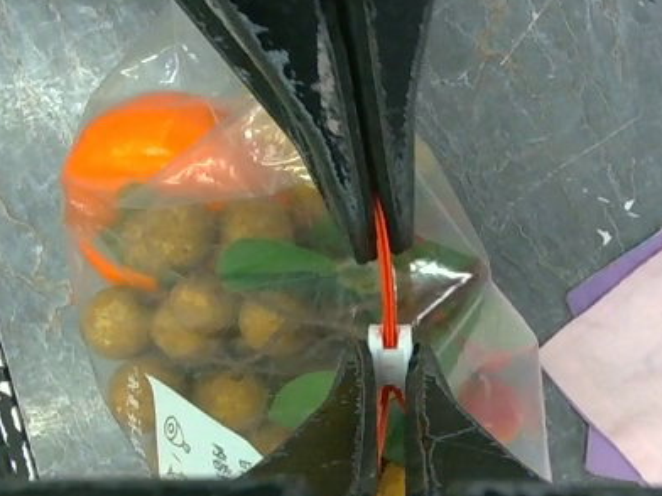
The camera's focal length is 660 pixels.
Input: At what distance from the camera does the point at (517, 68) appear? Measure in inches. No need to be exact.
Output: 15 inches
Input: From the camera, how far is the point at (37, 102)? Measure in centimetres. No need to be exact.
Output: 37 centimetres
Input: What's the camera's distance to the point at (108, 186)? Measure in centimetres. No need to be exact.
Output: 23 centimetres
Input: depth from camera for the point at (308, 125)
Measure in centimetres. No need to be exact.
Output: 11 centimetres
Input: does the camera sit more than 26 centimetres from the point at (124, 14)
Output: Yep
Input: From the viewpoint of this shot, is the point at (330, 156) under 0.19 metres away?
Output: Yep
